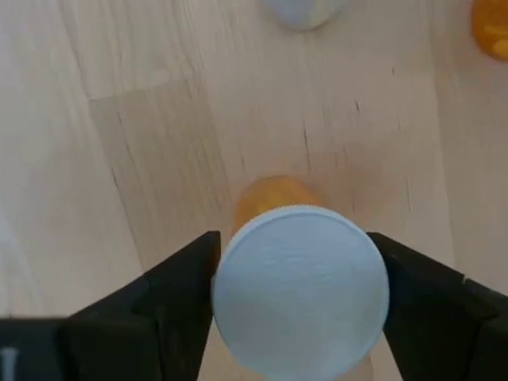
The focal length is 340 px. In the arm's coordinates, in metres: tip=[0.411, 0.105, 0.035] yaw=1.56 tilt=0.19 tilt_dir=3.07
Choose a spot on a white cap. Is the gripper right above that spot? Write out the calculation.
White cap: at (300, 292)
Spot straight below the gripper: (294, 248)
Error right in the picture ≈ -0.001 m
Error up in the picture ≈ -0.001 m
Picture right, in the arm's axes = (cos(yaw), sin(yaw)) = (cos(1.56), sin(1.56)) = (0.011, 1.000)
Picture up, in the arm's axes = (-sin(yaw), cos(yaw)) = (-1.000, 0.011)
Move = error right × picture right + error up × picture up = -0.001 × (0.011, 1.000) + (-0.001) × (-1.000, 0.011) = (0.001, -0.001) m
Goal = tip + move = (0.411, 0.105) + (0.001, -0.001) = (0.412, 0.104) m
Distance to move = √(0.001² + (-0.001)²) = 0.001 m
Lined up (within 0.02 m)? 0.001 < 0.02, so yes
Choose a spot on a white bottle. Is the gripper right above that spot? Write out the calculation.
White bottle: at (304, 15)
Spot straight below the gripper: (294, 248)
Error right in the picture ≈ 0.007 m
Error up in the picture ≈ 0.082 m
Picture right, in the arm's axes = (cos(yaw), sin(yaw)) = (cos(1.56), sin(1.56)) = (0.011, 1.000)
Picture up, in the arm's axes = (-sin(yaw), cos(yaw)) = (-1.000, 0.011)
Move = error right × picture right + error up × picture up = 0.007 × (0.011, 1.000) + 0.082 × (-1.000, 0.011) = (-0.082, 0.008) m
Goal = tip + move = (0.411, 0.105) + (-0.082, 0.008) = (0.329, 0.113) m
Distance to move = √((-0.082)² + 0.008²) = 0.082 m
Lined up (within 0.02 m)? 0.082 ≥ 0.02, so no
